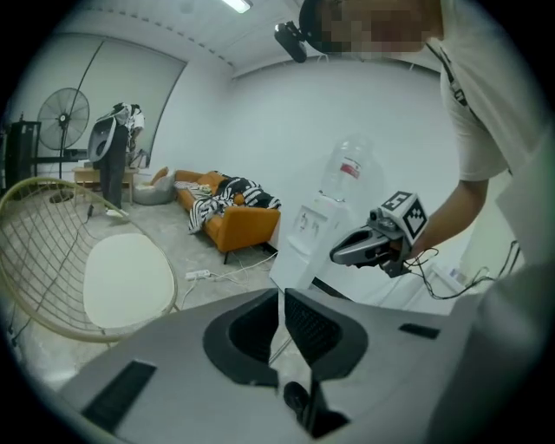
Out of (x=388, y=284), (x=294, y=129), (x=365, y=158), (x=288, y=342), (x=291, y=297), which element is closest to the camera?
(x=291, y=297)

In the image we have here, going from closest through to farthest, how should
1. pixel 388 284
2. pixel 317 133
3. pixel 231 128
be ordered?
pixel 388 284
pixel 317 133
pixel 231 128

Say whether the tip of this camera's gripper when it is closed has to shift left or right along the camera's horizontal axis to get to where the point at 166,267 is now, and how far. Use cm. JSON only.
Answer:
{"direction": "left", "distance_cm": 41.5}

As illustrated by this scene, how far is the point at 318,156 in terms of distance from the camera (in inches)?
48.38

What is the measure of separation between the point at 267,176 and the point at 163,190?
1.566m

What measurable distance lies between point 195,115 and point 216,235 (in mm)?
2631

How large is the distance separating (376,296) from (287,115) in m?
2.247

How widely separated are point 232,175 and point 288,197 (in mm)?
1111

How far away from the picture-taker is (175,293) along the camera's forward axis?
30.1 cm

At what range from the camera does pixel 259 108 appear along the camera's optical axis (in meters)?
1.627

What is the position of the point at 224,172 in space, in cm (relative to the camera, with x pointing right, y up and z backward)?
(-98.7, 86.6, -212.1)

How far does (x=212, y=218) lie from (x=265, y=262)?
736 millimetres

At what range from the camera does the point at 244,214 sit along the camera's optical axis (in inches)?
41.71

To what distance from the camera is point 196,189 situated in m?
1.596

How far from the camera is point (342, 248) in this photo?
22.1cm

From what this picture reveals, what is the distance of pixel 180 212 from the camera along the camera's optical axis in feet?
5.420

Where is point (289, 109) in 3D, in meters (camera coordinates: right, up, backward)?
(0.113, 1.419, -1.364)

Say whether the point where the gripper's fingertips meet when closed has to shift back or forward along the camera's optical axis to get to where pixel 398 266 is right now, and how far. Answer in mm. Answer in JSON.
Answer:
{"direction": "forward", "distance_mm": 86}

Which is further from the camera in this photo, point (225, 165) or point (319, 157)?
point (225, 165)

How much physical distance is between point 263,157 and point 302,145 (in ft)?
1.834

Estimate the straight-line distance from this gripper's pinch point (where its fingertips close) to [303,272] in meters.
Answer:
0.913

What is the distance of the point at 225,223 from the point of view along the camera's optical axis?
97.2 centimetres

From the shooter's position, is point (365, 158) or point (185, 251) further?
point (185, 251)

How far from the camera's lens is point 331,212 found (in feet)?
2.689

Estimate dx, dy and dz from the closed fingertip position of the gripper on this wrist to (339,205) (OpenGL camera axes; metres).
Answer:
(0.389, 0.162, -0.720)

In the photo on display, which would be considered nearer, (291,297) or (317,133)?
(291,297)

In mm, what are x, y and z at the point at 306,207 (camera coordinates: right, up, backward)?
(197, 102, -966)
